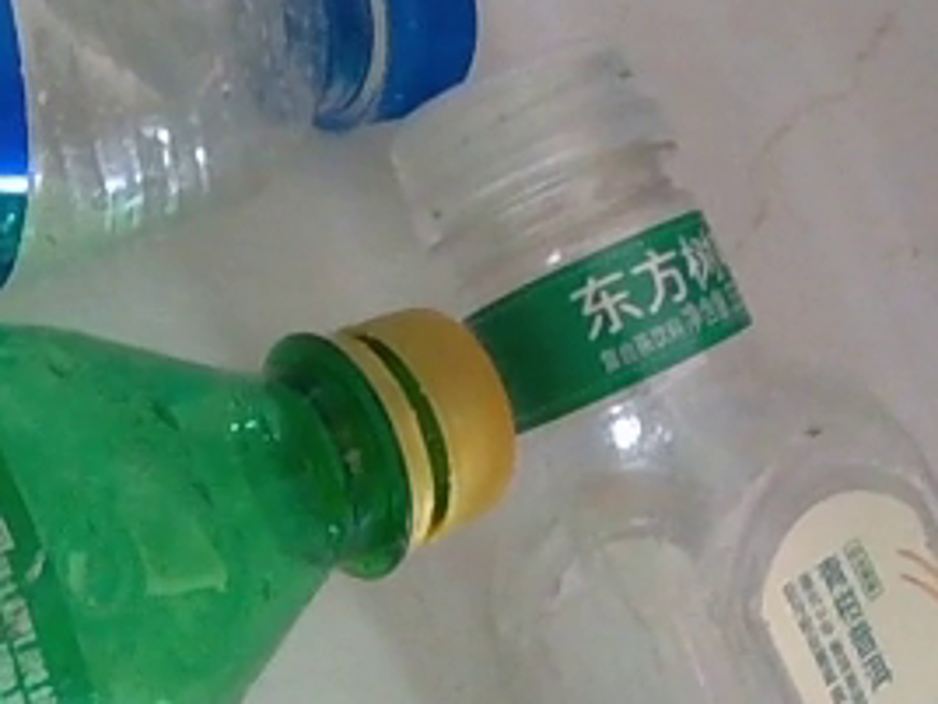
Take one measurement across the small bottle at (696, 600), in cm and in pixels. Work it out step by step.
Actual size: about 6.5 cm
Edge pixels: (523, 683), (934, 486)
Size in the image = sqrt((934 - 523)^2 + (683 - 486)^2) = 456 px
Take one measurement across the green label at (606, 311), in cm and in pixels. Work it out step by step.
Actual size: about 1.8 cm
Edge pixels: (583, 261), (638, 379)
Size in the image = sqrt((638 - 583)^2 + (379 - 261)^2) = 130 px
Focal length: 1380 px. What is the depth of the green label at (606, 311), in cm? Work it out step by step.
Depth = focal length * actual size / size in the image = 1380 * 1.8 / 130 = 19.1 cm
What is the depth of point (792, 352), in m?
0.27
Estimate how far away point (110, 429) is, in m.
0.14
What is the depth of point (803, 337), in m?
0.27
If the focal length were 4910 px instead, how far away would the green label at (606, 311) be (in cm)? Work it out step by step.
Depth = focal length * actual size / size in the image = 4910 * 1.8 / 130 = 68.0 cm
